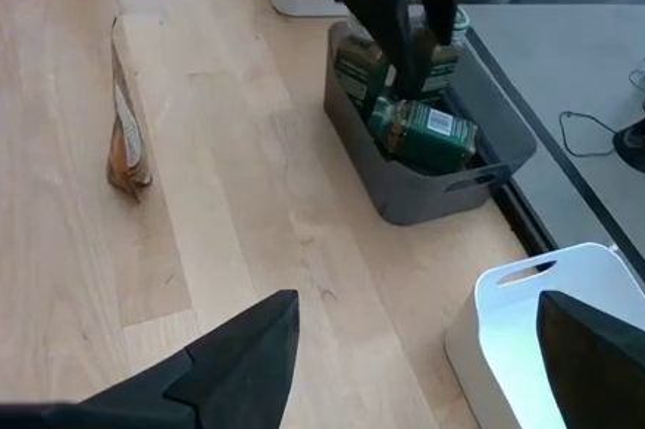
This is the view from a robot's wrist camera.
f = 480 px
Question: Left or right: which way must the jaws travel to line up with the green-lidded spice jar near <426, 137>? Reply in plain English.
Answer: Relative to the gripper, the green-lidded spice jar near <426, 137> is on the right.

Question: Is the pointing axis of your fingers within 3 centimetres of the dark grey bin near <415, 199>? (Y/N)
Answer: N

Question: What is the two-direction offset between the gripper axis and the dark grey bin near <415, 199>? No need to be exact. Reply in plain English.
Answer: In gripper coordinates, pointing the fingers straight at the dark grey bin near <415, 199> calls for a shift of 0.02 metres right and 0.06 metres down.

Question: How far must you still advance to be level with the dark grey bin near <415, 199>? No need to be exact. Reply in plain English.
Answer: In the gripper's forward direction, the gap from the tips to the dark grey bin near <415, 199> measures 0.29 metres.

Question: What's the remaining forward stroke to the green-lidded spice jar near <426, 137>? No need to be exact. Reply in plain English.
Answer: In the gripper's forward direction, the gap from the tips to the green-lidded spice jar near <426, 137> measures 0.35 metres.

